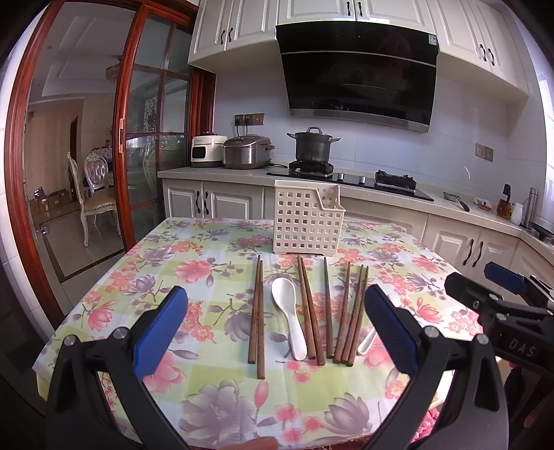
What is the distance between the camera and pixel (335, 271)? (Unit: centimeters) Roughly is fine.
40 centimeters
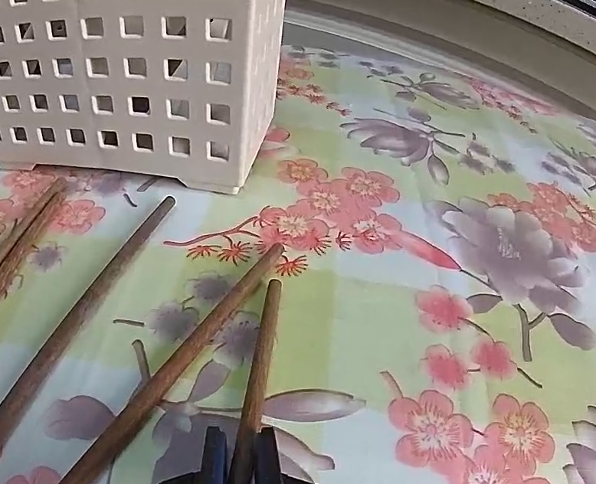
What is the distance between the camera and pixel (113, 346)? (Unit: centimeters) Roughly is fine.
14 centimeters
